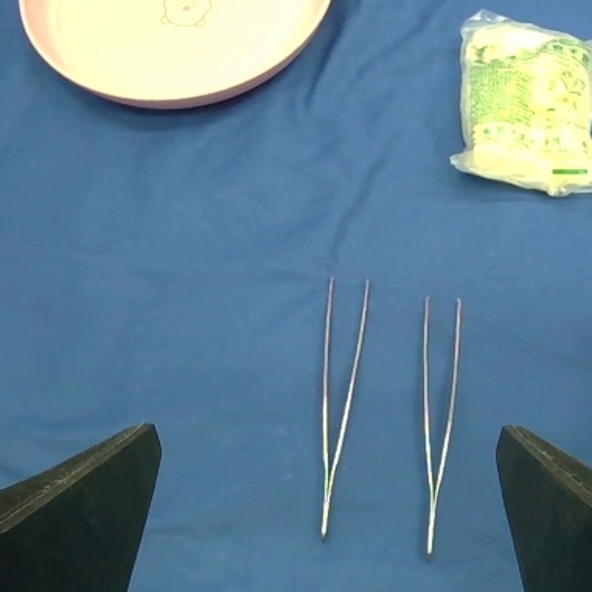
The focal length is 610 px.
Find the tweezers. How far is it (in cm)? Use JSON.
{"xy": [325, 401], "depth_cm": 31.1}
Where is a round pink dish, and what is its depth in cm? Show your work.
Location: (146, 47)
Opposite edges: (34, 47), (302, 47)
Size in pixels = 302 - 34 = 268 px
Actual size: about 16.8 cm
Distance from the camera = focal length * actual size / size in pixels = 610 * 16.8 / 268 = 38.2 cm
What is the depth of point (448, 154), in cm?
35.8
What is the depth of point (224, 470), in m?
0.303
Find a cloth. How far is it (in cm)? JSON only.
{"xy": [84, 266], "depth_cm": 34.4}
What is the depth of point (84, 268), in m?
0.343
